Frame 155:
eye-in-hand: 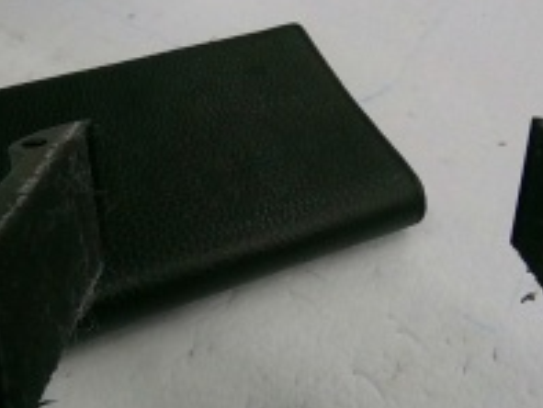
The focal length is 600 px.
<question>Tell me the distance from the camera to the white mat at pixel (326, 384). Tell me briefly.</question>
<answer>Its depth is about 165 mm.</answer>
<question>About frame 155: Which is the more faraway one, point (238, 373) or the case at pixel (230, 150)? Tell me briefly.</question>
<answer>I think the case at pixel (230, 150).</answer>
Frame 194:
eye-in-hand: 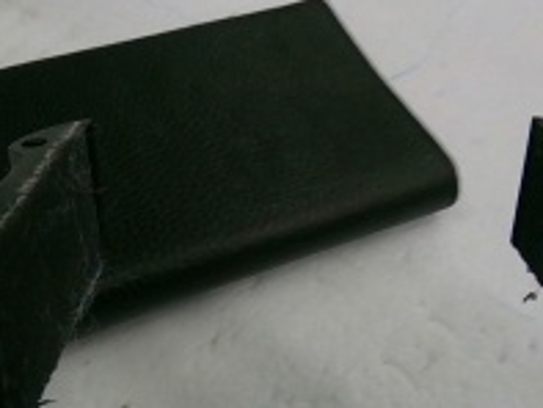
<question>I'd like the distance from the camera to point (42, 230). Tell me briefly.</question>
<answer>About 86 mm.</answer>
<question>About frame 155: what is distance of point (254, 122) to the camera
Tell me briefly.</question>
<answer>It's roughly 199 mm from the lens.</answer>
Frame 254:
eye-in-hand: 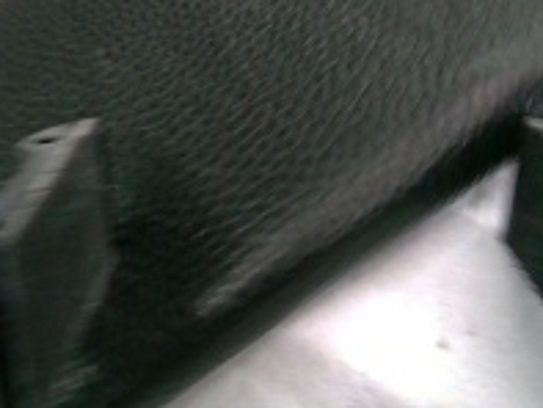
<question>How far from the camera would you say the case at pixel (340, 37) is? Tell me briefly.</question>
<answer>About 100 mm from the camera.</answer>
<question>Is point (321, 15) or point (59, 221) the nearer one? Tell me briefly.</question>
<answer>Closer: point (59, 221)</answer>
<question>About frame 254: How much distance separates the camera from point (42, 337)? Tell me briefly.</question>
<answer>70 mm.</answer>
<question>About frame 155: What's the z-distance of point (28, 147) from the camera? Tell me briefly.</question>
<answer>I'd say 97 mm.</answer>
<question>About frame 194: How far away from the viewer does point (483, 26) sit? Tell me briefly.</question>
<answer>About 249 mm from the camera.</answer>
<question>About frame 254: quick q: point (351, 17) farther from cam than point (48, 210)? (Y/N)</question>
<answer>Y</answer>
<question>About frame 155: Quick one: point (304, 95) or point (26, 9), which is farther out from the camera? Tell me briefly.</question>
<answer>Point (26, 9), by depth.</answer>
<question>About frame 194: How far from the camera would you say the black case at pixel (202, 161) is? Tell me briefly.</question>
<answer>173 mm or so.</answer>
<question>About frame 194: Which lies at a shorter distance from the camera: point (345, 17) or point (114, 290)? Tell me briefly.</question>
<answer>It's point (114, 290).</answer>
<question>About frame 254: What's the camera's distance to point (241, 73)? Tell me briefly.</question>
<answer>Point (241, 73) sits about 102 mm away.</answer>
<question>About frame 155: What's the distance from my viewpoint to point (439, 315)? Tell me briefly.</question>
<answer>Close to 181 mm.</answer>
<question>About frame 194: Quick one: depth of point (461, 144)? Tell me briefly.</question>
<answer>I'd estimate 209 mm.</answer>
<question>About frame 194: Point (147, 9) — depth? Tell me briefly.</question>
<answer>That's 241 mm.</answer>
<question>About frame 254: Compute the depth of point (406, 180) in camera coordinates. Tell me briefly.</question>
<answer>Approximately 89 mm.</answer>
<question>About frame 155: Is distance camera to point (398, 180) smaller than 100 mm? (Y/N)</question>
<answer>N</answer>
